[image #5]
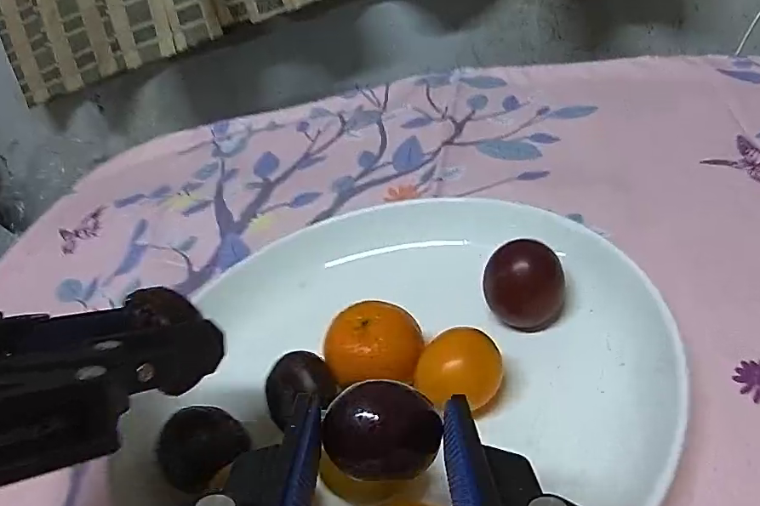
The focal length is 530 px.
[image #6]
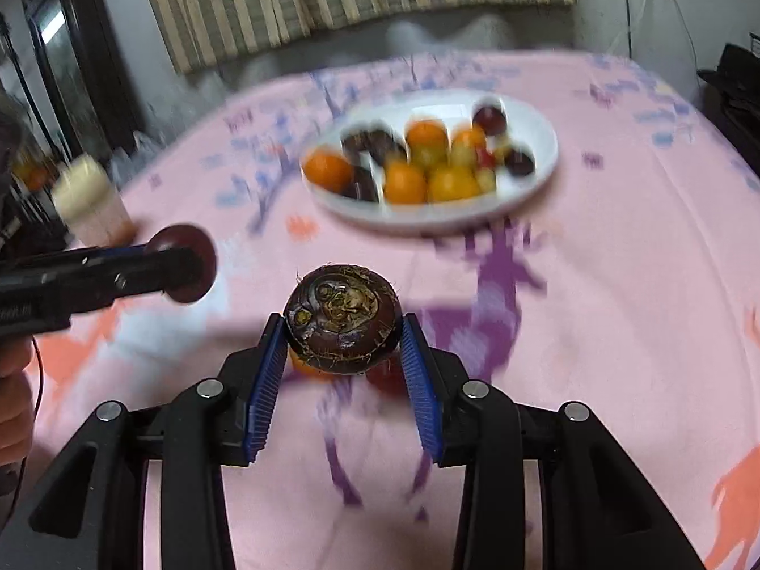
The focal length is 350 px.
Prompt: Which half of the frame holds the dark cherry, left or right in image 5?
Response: right

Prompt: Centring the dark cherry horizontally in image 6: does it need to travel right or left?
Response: left

